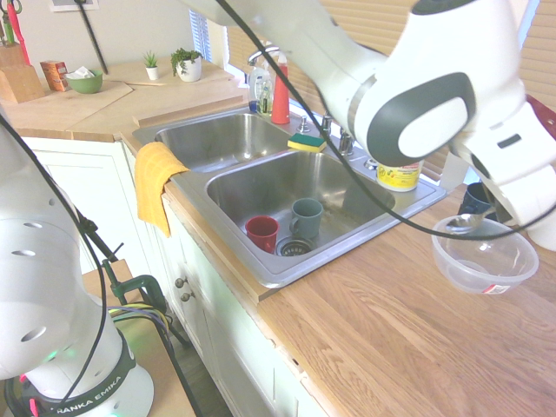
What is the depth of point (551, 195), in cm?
34.8
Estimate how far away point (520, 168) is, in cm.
33.7
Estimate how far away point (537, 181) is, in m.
0.344
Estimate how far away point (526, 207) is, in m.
0.357
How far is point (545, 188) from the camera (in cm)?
34.5
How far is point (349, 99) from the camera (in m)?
0.367
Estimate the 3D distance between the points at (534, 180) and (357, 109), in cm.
19.4
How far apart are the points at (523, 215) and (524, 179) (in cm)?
4.2
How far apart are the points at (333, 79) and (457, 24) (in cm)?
14.5
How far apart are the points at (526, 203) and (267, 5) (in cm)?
32.2
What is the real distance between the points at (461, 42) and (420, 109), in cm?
6.4
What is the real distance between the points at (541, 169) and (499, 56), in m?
0.124
